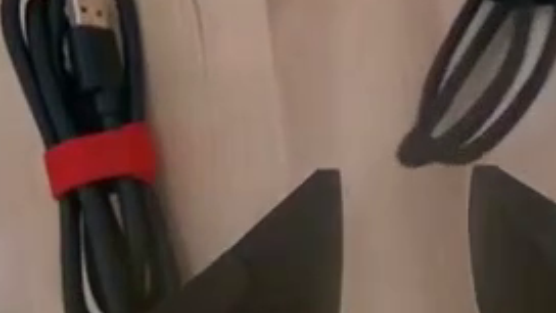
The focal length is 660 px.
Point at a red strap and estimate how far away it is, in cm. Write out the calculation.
Position in the image: (95, 158)
Endpoints: (48, 169), (155, 150)
Span in the image = sqrt((155 - 48)^2 + (169 - 150)^2) = 109 px
Physical span: about 3.0 cm
Distance = focal length * physical span / span in the image = 660 * 3.0 / 109 = 18.2 cm
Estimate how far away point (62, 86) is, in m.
0.193
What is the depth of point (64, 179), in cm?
18.5
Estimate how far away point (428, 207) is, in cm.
15.7
